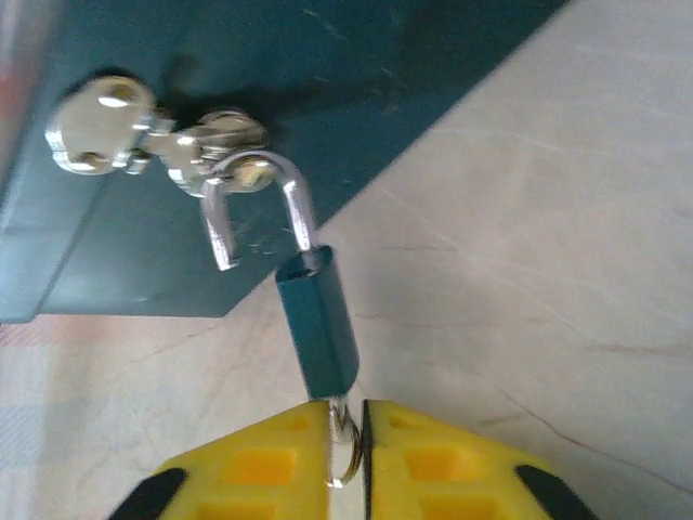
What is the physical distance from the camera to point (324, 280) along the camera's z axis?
0.258 feet

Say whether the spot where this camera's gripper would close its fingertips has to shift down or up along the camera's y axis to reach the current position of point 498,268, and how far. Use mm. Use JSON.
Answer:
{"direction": "up", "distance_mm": 34}

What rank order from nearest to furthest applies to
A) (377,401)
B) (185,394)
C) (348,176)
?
(377,401) → (348,176) → (185,394)

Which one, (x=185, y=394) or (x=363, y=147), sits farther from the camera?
(x=185, y=394)

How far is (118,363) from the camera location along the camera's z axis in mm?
236

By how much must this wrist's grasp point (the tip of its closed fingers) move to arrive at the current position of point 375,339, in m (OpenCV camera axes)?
(0.007, -0.015, 0.015)

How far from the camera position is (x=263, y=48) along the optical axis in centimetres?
6.9

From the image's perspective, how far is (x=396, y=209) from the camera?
108 mm

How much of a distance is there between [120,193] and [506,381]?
86mm

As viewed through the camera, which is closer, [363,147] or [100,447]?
[363,147]

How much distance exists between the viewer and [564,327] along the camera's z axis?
3.02 inches

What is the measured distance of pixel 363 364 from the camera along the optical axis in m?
0.11

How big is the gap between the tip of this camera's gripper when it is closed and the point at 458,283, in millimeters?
39

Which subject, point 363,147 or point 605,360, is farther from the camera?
point 363,147

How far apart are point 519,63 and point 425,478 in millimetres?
84

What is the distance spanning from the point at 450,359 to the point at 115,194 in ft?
0.26

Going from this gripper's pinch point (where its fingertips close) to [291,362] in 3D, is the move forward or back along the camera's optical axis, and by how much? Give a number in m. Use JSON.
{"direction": "forward", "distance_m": 0.037}

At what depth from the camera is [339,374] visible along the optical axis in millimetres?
81

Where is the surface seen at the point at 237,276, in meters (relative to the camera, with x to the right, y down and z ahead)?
(-0.033, 0.005, 0.135)

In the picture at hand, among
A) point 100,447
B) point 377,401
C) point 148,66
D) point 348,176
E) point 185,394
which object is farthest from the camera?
point 100,447

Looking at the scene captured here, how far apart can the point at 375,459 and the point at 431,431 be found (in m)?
0.01

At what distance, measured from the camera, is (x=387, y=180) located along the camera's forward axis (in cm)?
11.1

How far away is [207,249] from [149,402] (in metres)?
0.12

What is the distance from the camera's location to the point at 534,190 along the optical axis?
0.08 meters

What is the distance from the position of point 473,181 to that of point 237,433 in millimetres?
70

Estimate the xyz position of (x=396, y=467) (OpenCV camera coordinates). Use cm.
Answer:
(0.8, 3.1, 6.4)

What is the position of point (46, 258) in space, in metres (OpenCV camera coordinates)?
(-0.067, -0.001, 0.096)
